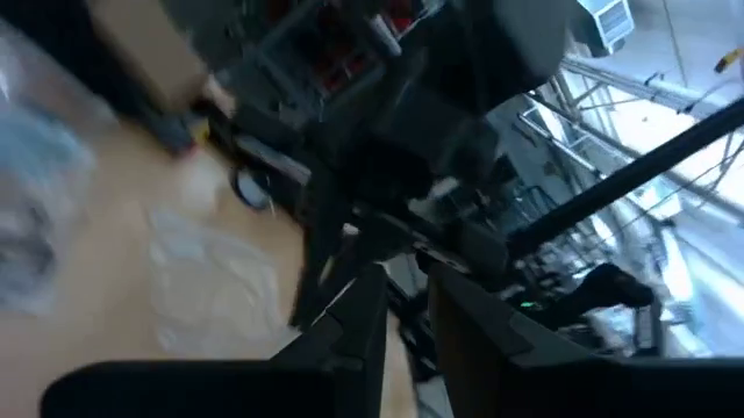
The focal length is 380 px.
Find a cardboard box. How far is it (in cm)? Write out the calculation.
Pixel: (133, 23)
Edges: (127, 65), (174, 27)
Span in the image = √((174 - 127)² + (65 - 27)²) = 60 px
True span ≈ 6.0 cm
Depth = focal length · true span / span in the image = 380 · 6.0 / 60 = 38.0 cm
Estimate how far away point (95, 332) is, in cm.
25.4
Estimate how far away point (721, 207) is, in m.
3.430
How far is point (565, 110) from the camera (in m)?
4.188
